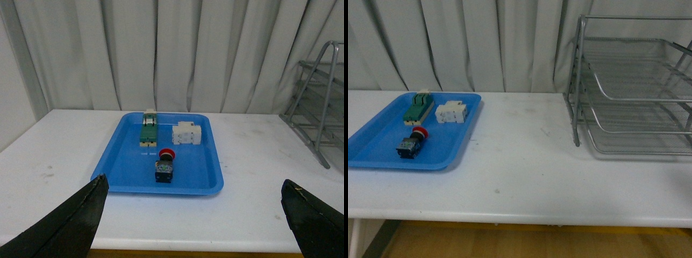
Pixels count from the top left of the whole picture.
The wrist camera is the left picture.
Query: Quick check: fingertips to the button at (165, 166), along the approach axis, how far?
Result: I'd say 285mm.
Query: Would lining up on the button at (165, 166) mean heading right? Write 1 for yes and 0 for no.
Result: 0
